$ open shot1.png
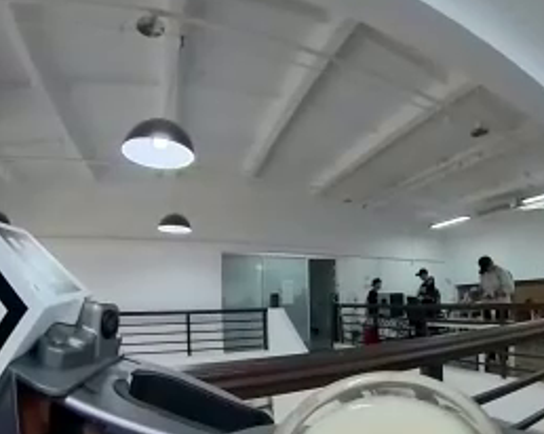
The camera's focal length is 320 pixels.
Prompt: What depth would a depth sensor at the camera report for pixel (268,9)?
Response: 294 cm.

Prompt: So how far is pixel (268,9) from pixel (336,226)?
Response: 479 cm.

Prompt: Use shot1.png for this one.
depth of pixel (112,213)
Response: 637 cm.

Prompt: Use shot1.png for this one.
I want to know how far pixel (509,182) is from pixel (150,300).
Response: 702 cm.

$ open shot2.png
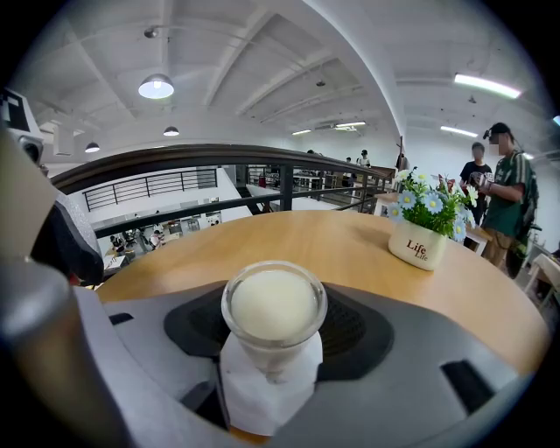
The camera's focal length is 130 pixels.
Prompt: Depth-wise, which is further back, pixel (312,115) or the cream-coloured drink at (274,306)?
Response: Pixel (312,115).

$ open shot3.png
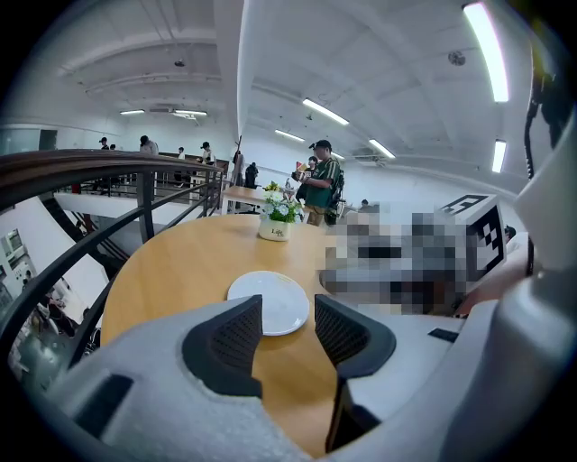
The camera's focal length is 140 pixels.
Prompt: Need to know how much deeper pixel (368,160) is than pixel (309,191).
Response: 323 cm.

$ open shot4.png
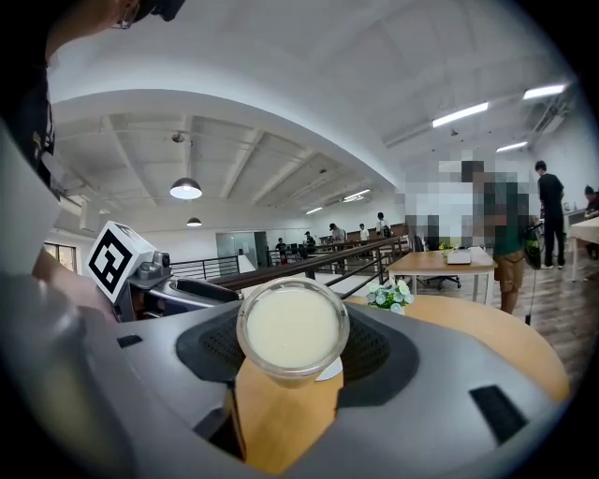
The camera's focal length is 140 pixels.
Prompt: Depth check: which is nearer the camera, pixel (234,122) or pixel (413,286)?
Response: Pixel (234,122).

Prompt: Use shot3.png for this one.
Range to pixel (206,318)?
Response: 6 cm.

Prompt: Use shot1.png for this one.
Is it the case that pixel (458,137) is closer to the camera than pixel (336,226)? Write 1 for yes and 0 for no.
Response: 1

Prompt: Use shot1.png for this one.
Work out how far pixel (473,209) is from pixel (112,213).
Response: 696 cm.

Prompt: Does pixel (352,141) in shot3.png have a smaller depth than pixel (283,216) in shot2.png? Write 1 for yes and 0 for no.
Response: 0

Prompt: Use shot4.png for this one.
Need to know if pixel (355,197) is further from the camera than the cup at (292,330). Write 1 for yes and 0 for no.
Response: 1

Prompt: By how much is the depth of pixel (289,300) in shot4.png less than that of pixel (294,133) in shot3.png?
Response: 499 cm.

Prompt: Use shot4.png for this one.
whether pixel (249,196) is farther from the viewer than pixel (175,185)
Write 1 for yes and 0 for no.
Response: 1

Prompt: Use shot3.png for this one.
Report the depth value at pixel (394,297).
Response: 9 cm.

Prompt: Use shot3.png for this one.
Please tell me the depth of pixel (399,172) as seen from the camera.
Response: 426 cm.

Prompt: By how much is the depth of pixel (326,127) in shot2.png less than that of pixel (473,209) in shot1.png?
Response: 91 cm.

